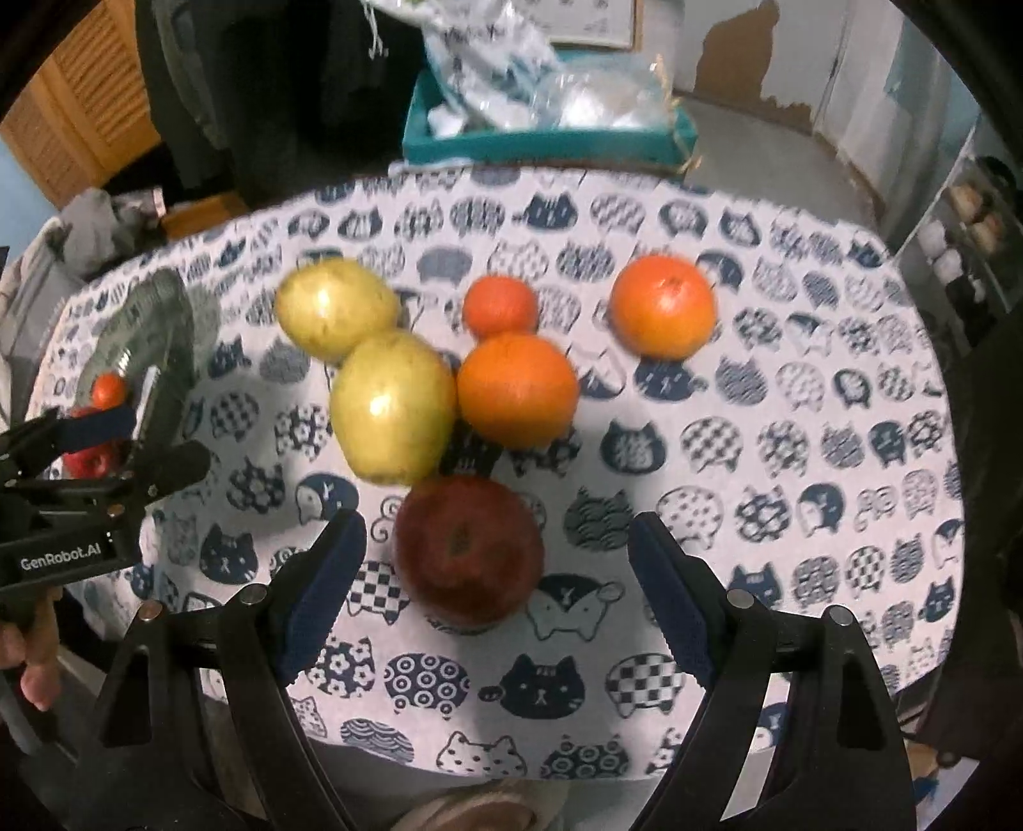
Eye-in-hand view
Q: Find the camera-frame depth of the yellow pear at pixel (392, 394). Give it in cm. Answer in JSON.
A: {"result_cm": 16.9}
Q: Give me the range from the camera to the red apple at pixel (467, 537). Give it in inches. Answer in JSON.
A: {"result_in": 5.8}
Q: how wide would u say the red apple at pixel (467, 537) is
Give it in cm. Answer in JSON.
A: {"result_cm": 6.2}
